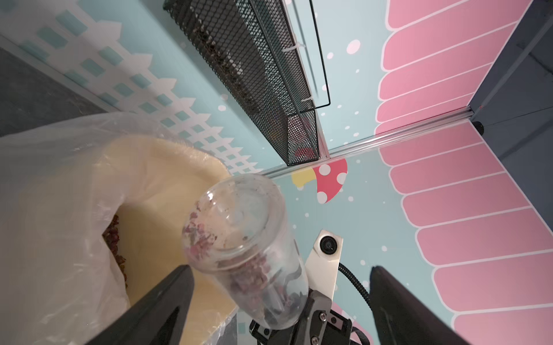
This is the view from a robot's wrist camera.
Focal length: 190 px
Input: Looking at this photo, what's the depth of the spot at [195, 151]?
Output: About 0.264 meters from the camera.
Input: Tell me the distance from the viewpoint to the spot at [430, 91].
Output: The camera is 0.602 meters from the spot at [430, 91].
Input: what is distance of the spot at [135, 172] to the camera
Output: It's about 0.170 meters away.
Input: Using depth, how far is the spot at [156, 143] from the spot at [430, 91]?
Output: Around 0.747 meters, point to point.
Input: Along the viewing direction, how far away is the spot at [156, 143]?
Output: Around 0.204 meters.
